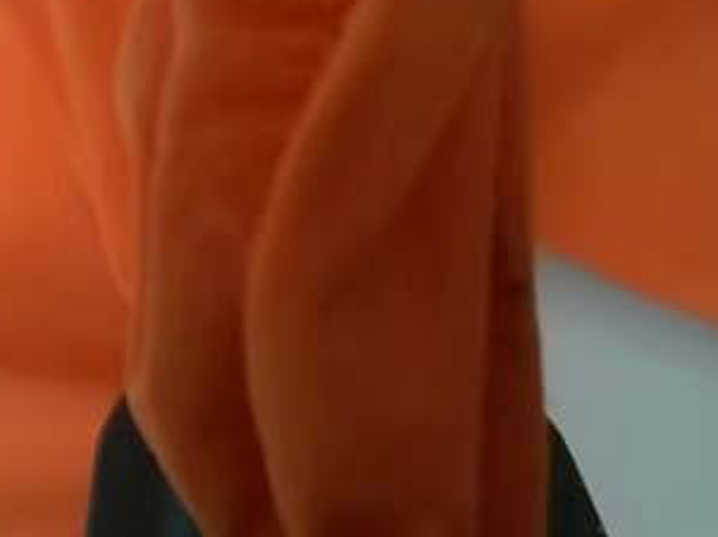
[INFO] more distant of the spot at pixel (101, 471) / the spot at pixel (714, 227): the spot at pixel (714, 227)
[INFO] camera depth of the spot at pixel (113, 480): 64 mm
[INFO] depth of the spot at pixel (211, 521): 63 mm
[INFO] far object the spot at pixel (206, 261) vs the spot at pixel (685, 134): the spot at pixel (685, 134)
[INFO] the spot at pixel (89, 526) distance to camera: 61 mm
